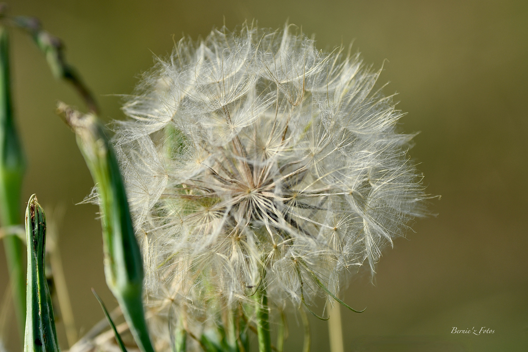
> I'm wondering whether the fluffy seed ball @ <262, 168> is less wide than 20cm.
Yes
> Where along the depth axis is the fluffy seed ball @ <262, 168>, counting from the camera? Give it in centimeters.
16.1
